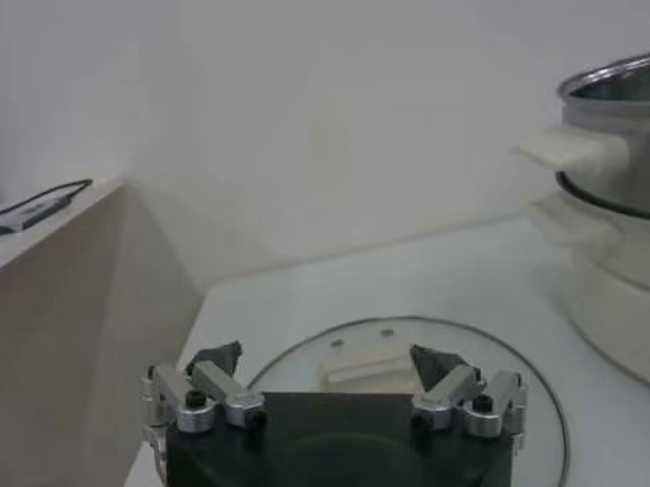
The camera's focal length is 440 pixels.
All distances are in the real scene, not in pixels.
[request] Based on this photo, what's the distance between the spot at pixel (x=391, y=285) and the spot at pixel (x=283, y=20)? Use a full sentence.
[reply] The direct distance between the spot at pixel (x=391, y=285) and the spot at pixel (x=283, y=20) works out to 364 mm.
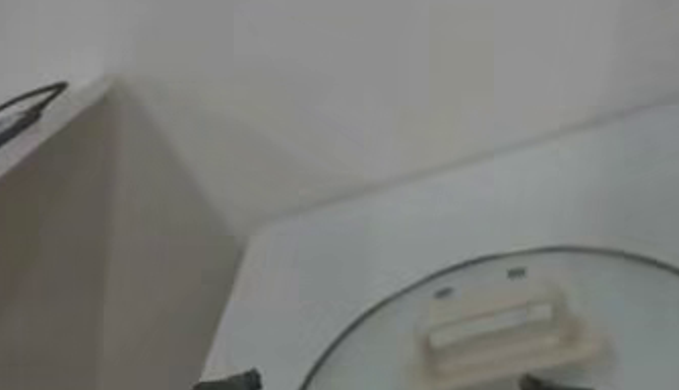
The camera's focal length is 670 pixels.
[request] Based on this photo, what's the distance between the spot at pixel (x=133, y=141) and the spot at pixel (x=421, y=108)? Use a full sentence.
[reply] The direct distance between the spot at pixel (x=133, y=141) and the spot at pixel (x=421, y=108) works out to 297 mm.
